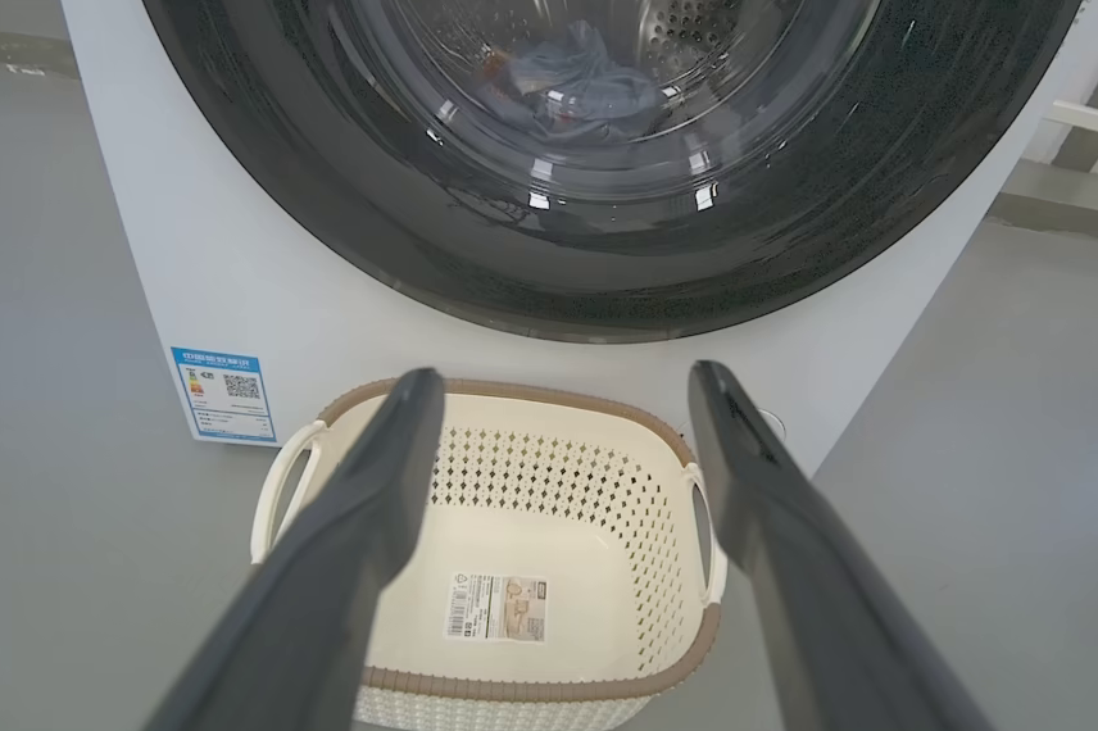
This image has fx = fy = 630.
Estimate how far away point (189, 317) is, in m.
0.466
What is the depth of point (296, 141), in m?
0.359
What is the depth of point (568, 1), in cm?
36.6
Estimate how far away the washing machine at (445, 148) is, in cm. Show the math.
True span ≈ 59.0 cm
Opposite edges: (101, 148), (1020, 148)
Span in the image = 1020 - 101 = 919 px
Distance from the camera = focal length × true span / span in the image = 630 × 59.0 / 919 = 40.4 cm
